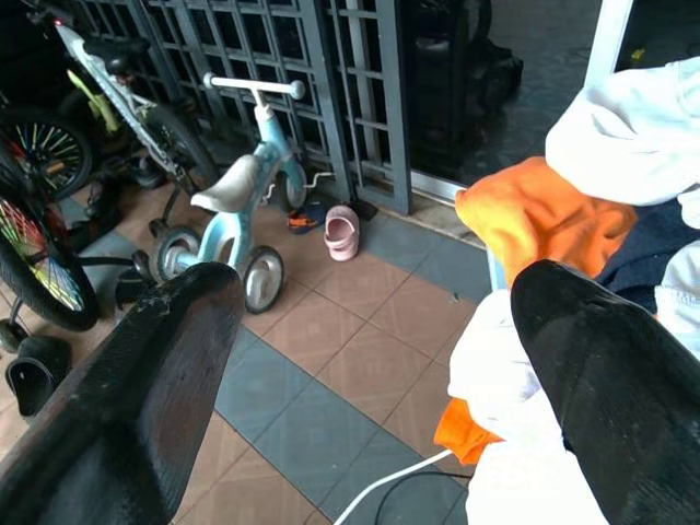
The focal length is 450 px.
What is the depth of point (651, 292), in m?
0.23
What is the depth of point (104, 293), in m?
1.29
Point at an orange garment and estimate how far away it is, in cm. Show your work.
Pixel: (457, 432)
Edges: (443, 415), (480, 454)
Apparent span = √((480 - 443)² + (454 - 415)²) = 54 px
True span ≈ 3.4 cm
Depth = focal length × true span / apparent span = 450 × 3.4 / 54 = 28.3 cm
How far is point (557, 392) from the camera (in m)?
0.09
